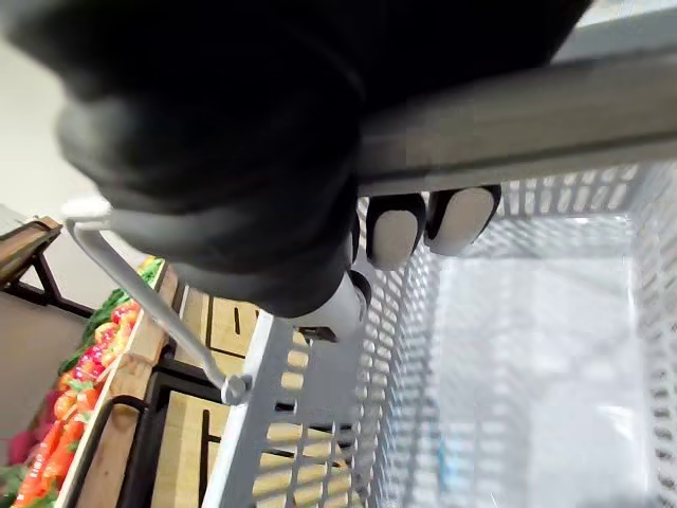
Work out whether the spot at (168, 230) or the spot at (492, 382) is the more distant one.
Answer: the spot at (492, 382)
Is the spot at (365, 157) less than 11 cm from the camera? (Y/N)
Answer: Y
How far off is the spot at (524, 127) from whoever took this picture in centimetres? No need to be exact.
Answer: about 6 cm
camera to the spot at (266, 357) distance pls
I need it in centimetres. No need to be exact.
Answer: about 18 cm
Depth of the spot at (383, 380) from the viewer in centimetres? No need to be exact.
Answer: about 29 cm
